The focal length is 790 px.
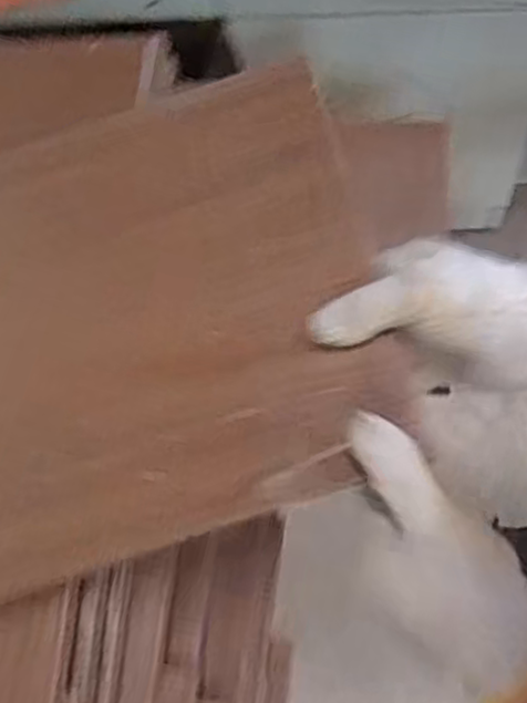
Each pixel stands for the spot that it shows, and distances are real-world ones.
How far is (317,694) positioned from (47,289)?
110.5 cm

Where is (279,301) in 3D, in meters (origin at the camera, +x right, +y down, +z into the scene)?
(0.011, -0.032, 0.482)

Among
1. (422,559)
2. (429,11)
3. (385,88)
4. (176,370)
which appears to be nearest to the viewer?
(422,559)

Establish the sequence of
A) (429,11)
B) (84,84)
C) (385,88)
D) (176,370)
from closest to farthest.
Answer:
(176,370), (84,84), (429,11), (385,88)

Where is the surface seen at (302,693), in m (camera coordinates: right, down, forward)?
(0.074, 0.548, 1.423)

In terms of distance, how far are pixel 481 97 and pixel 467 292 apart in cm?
73.8

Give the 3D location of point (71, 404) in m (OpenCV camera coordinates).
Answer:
(-0.113, 0.027, 0.503)

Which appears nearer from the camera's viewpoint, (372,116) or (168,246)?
(168,246)

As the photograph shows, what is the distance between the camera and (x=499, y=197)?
150.1cm

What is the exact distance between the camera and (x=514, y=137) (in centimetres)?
144.7

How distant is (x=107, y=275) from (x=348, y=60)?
1.994 feet

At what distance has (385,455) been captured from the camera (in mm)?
418

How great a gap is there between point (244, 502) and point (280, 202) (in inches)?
7.06

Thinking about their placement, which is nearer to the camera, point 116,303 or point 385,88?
point 116,303

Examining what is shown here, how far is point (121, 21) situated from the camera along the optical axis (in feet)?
3.049

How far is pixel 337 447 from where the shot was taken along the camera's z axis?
1.478 feet

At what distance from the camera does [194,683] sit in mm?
697

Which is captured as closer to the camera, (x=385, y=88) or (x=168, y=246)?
(x=168, y=246)

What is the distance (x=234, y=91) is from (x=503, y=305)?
9.46 inches

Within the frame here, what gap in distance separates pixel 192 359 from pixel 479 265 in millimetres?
178

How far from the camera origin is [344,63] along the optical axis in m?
0.984

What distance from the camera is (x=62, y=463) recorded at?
0.496 meters

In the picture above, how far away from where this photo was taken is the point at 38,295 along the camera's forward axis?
52.5cm
